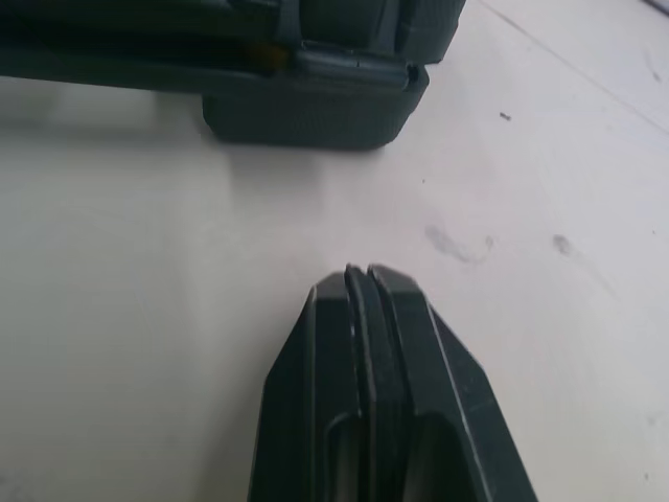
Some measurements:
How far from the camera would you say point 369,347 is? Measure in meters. 0.064 m
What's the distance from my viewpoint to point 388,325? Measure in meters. 0.068 m
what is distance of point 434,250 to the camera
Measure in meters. 0.130 m
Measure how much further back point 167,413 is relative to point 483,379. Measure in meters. 0.021 m
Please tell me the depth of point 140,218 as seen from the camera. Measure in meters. 0.108 m
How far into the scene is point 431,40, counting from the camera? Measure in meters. 0.109 m
